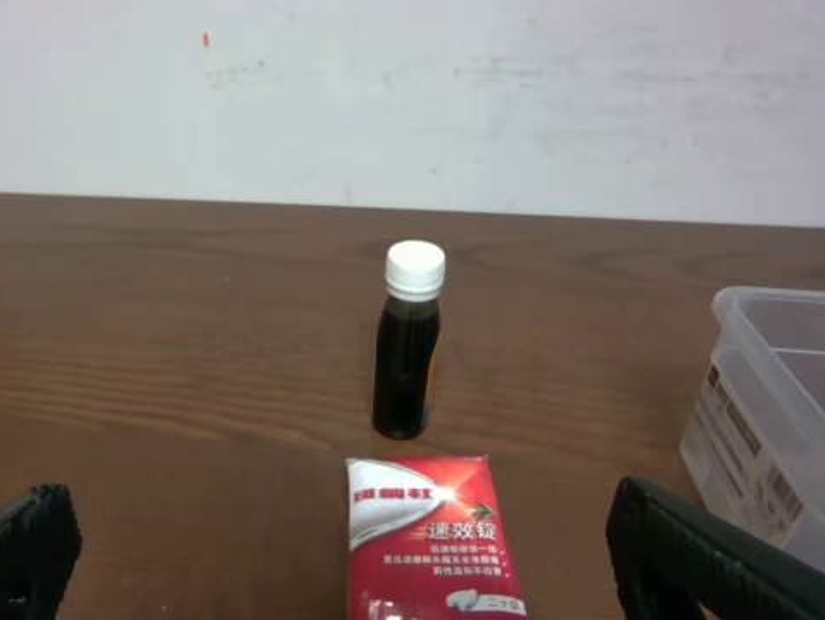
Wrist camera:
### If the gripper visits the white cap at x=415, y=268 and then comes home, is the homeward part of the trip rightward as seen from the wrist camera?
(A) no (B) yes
A

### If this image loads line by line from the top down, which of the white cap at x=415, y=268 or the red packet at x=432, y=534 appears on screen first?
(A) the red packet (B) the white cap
B

